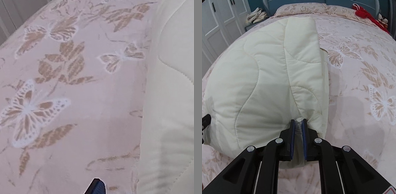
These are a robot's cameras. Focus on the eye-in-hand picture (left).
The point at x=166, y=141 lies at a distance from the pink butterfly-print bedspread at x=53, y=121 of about 17 cm.
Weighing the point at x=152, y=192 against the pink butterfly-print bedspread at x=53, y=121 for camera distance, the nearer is the point at x=152, y=192.
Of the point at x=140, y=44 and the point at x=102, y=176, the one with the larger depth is the point at x=140, y=44.
